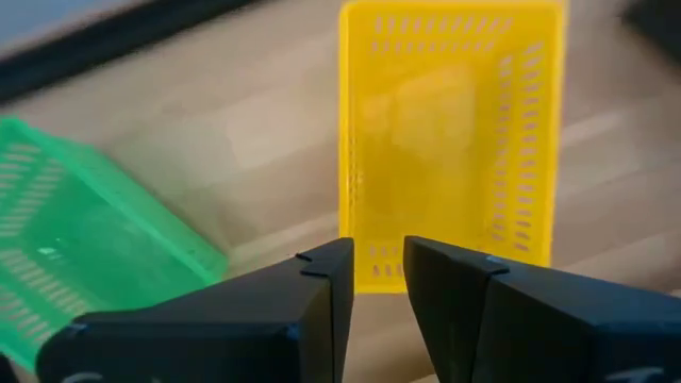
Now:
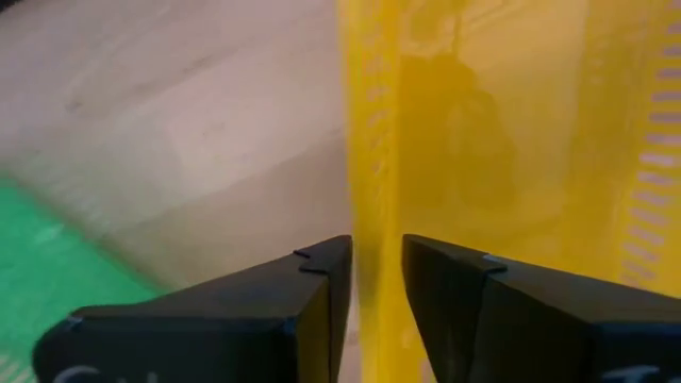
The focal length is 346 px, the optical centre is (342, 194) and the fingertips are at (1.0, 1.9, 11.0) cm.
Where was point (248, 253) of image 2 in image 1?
[268, 213]
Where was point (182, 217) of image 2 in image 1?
[225, 186]
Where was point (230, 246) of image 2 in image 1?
[256, 208]
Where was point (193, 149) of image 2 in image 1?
[239, 141]
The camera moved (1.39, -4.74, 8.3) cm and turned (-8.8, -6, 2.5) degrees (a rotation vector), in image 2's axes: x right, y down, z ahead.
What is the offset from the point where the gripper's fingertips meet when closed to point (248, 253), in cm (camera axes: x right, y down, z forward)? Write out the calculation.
Match in image 1: (268, 213)
Lens distortion: small
Corrected for the turn = (268, 213) rotated by (8.8, 6, -2.5) degrees = (305, 162)
Parallax in y = 162 - 253 = -91 px
Pixels from centre = 162 - 194 = -32 px
Depth = (focal length · move down - pixels from centre · move ahead) / parallax = (346 · (-4.74) - (-32) · 8.3) / (-91) = (-1640.04 - (-265.6)) / (-91) = -1374.44 / (-91) = 15.1 cm
Right of the camera = (x - centre x) · depth / focal length = (248 - 342) · 15.1 / 346 = -4.1 cm
Down from the camera = (y - centre y) · depth / focal length = (253 - 194) · 15.1 / 346 = 2.6 cm
From the fingertips = (right, down, depth) - fingertips = (-4.1, 2.6, 15.1) - (1.0, 1.9, 11.0) = (-5.1, 0.7, 4.1) cm
Between the fingers? no
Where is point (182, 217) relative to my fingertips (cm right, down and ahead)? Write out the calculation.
Match in image 1: (225, 186)
Lens distortion: small
Corrected for the turn = (225, 186) rotated by (8.8, 6, -2.5) degrees = (261, 138)
Parallax in x = 261 - 182 = 79 px
Pixels from centre = 261 - 342 = -81 px
Depth = (focal length · move right - pixels from centre · move ahead) / parallax = (346 · 1.39 - (-81) · 8.3) / 79 = (480.94 - (-672.3)) / 79 = 1153.24 / 79 = 14.6 cm
Right of the camera = (x - centre x) · depth / focal length = (182 - 342) · 14.6 / 346 = -6.8 cm
Down from the camera = (y - centre y) · depth / focal length = (217 - 194) · 14.6 / 346 = 1.0 cm
From the fingertips = (right, down, depth) - fingertips = (-6.8, 1.0, 14.6) - (1.0, 1.9, 11.0) = (-7.8, -0.9, 3.6) cm
Between the fingers? no
